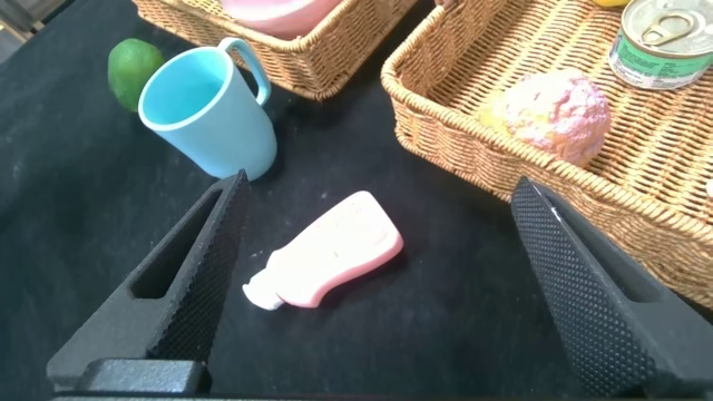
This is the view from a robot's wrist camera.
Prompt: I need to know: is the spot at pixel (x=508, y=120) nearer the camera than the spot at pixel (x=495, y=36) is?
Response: yes

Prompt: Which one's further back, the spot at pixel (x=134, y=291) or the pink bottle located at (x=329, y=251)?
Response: pink bottle located at (x=329, y=251)

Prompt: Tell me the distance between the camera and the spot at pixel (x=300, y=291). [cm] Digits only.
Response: 24.8

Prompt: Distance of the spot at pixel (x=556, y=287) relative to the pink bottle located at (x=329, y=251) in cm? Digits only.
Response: 17.0

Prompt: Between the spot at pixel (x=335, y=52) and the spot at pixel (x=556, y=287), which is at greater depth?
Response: spot at pixel (x=335, y=52)

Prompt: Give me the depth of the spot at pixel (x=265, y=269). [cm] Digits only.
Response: 26.2

